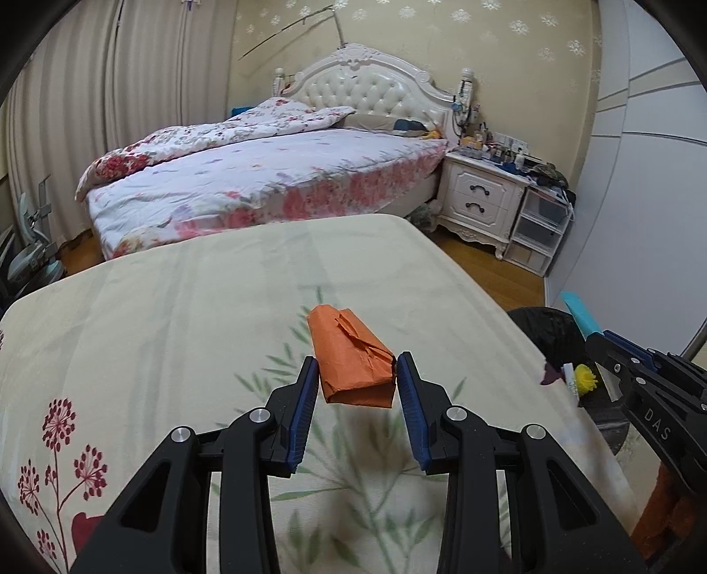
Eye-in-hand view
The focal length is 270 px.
Is it the case that the point at (200, 214) lies farther from the camera than the point at (182, 347)? (Y/N) Y.
how far apart the point at (200, 214) and the point at (332, 162) 47 cm.
Between the point at (421, 332) and the point at (213, 276), which is nearer the lens? The point at (421, 332).
